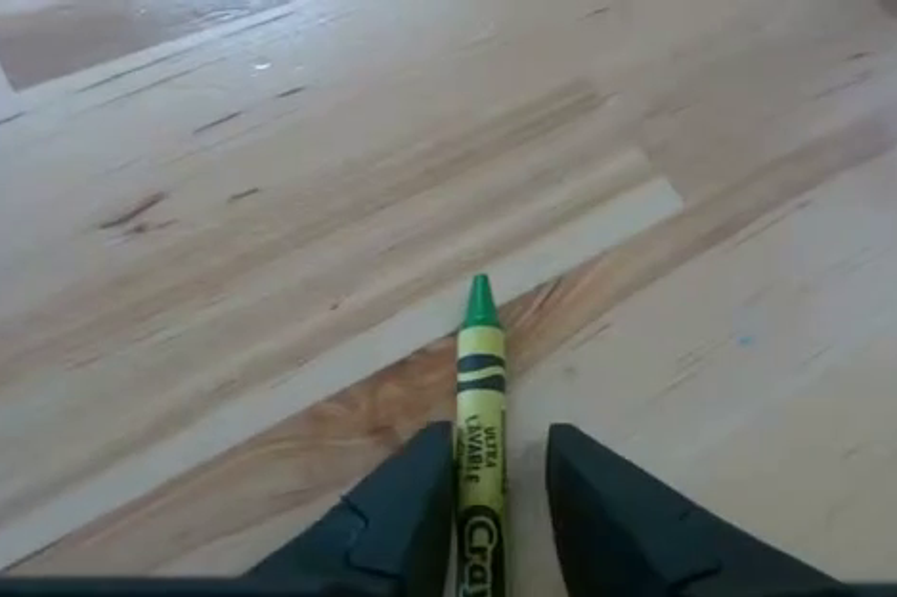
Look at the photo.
Aligning with the yellow-green crayon at (482, 596). Lateral correction? Vertical correction? Answer in a sentence.
To aim the arm at the yellow-green crayon at (482, 596), jog it 0.2 inches left and 0.2 inches down.
